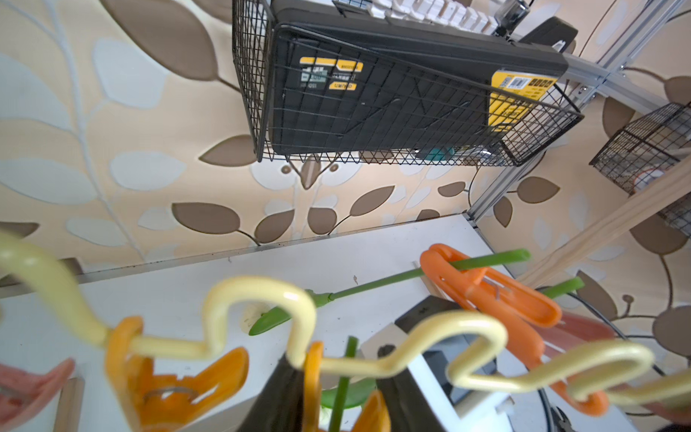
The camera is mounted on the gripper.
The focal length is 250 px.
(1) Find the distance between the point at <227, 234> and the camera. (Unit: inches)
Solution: The point at <227, 234> is at a depth of 18.4 inches.
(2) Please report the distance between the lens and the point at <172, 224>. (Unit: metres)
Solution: The distance from the camera to the point at <172, 224> is 0.403 metres.
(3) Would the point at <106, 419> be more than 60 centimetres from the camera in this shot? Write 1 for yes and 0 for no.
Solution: 0
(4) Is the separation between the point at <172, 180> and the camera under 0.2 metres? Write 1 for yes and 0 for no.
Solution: 0
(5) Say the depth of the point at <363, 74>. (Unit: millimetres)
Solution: In camera coordinates, the point at <363, 74> has a depth of 157 millimetres.
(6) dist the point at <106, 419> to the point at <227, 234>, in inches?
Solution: In the real scene, the point at <106, 419> and the point at <227, 234> are separated by 10.6 inches, point to point.
